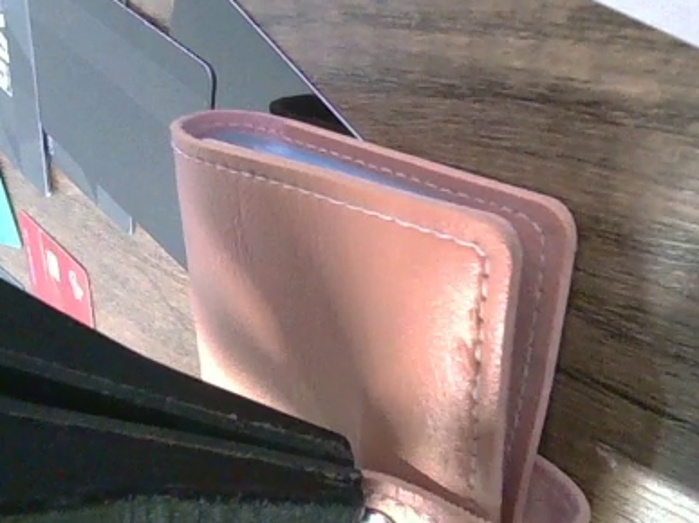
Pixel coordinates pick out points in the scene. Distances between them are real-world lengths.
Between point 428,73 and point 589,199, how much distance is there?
0.031 metres

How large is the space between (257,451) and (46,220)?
0.181m

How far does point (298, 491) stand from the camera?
92 mm

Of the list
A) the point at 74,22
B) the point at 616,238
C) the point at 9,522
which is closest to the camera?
the point at 9,522

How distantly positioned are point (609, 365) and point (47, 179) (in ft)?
0.636

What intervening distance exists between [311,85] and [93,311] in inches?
5.80

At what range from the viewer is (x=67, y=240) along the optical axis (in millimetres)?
237

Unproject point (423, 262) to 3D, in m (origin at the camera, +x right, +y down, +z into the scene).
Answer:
(0.009, 0.000, 0.089)

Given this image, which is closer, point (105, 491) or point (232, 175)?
point (105, 491)

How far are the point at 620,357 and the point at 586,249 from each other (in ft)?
0.051

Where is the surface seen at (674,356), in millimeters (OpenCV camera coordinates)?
(41, 12, 87)

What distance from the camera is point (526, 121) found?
94mm

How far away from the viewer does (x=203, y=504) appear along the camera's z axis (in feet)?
0.271

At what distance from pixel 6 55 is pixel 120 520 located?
0.190 metres

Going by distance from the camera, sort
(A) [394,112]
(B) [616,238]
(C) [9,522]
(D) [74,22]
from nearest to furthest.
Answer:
(C) [9,522] < (B) [616,238] < (A) [394,112] < (D) [74,22]

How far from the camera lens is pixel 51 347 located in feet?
0.284

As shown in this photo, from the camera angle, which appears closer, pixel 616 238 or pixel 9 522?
pixel 9 522

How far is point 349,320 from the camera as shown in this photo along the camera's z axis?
3.99 inches

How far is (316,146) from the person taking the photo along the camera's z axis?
0.117 meters

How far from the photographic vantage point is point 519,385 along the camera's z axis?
0.093 meters

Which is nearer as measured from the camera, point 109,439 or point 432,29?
point 109,439

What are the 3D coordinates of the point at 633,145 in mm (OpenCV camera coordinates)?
(34, -14, 84)

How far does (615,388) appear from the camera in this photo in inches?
3.74
